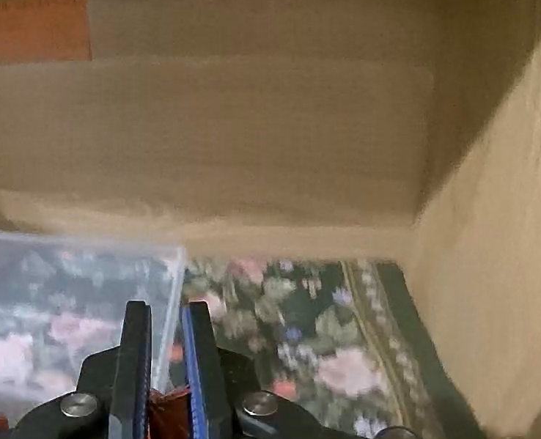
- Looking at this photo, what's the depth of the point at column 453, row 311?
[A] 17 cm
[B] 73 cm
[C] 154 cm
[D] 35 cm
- D
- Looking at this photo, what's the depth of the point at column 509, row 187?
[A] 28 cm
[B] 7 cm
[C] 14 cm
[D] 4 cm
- A
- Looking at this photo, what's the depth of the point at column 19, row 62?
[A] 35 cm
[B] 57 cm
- A
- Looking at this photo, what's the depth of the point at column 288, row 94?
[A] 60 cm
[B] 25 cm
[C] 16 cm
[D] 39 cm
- D
